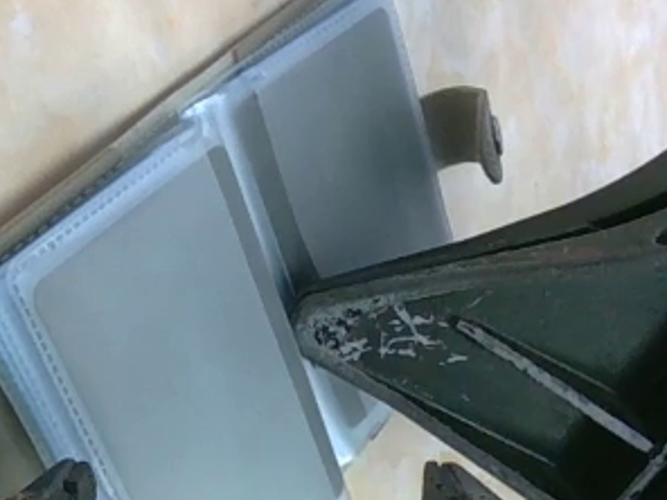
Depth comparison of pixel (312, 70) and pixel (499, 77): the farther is pixel (499, 77).
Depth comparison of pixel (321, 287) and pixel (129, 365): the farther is pixel (321, 287).
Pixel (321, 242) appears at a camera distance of 0.22 m.
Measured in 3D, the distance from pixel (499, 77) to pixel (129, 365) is 0.20 m.
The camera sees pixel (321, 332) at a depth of 0.21 m.
